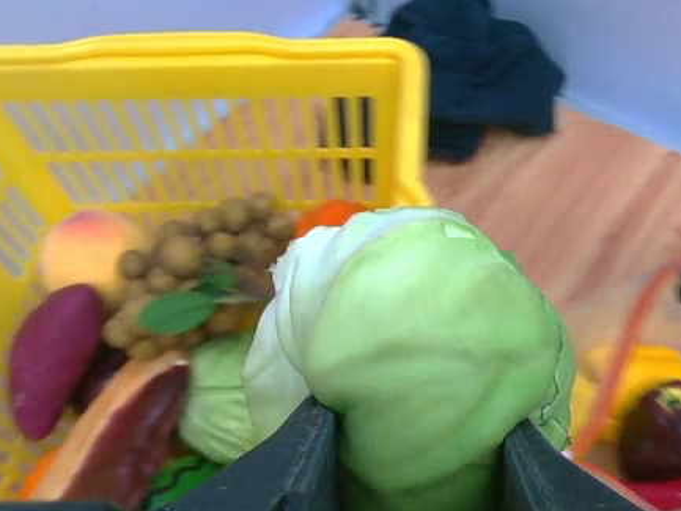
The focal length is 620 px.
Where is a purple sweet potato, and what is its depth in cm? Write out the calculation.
Pixel: (57, 341)
Endpoints: (14, 420), (87, 286)
Span in the image = sqrt((87 - 14)^2 + (420 - 286)^2) = 153 px
Physical span: about 10.2 cm
Depth = focal length * physical span / span in the image = 620 * 10.2 / 153 = 41.3 cm
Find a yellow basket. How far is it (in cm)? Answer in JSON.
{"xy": [151, 128], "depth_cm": 41.5}
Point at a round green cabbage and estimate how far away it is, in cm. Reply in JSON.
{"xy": [409, 324], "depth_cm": 11.9}
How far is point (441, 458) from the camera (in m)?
0.12
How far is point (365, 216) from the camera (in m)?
0.15
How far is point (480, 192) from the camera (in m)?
0.63
